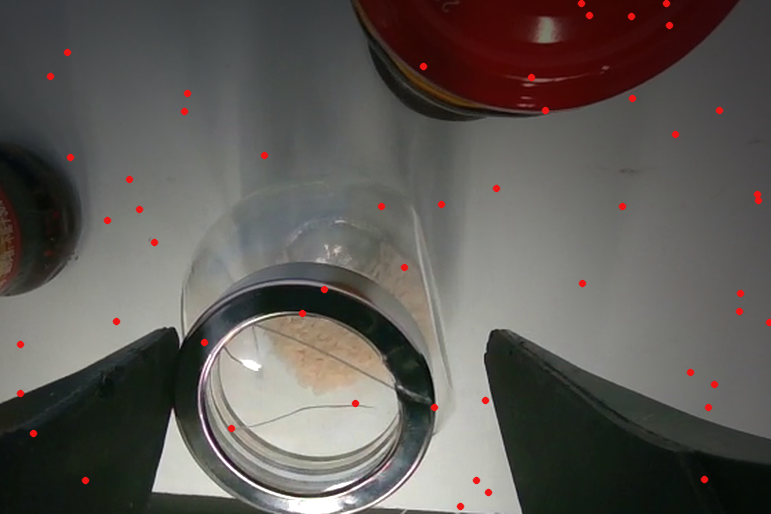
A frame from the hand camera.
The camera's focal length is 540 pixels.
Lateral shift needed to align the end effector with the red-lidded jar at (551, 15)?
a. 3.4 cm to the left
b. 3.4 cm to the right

b

